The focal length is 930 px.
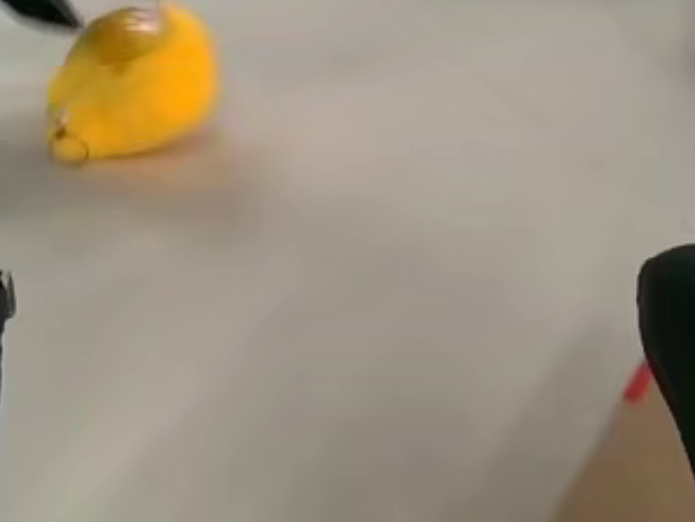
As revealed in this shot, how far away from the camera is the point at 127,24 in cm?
40.9

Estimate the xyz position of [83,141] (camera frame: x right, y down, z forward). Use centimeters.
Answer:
(-12.2, -5.5, 41.2)

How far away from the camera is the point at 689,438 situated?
0.308 ft

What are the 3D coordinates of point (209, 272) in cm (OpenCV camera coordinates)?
(-5.6, 0.4, 36.2)

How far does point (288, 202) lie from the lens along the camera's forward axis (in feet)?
1.390

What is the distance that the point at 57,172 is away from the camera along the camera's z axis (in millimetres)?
414

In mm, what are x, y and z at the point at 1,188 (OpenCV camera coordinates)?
(-153, -32, 394)

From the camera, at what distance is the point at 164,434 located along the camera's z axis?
278mm

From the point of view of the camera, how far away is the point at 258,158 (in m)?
0.459

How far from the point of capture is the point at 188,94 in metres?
0.419

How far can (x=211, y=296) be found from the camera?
0.349 meters

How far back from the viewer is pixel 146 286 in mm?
347
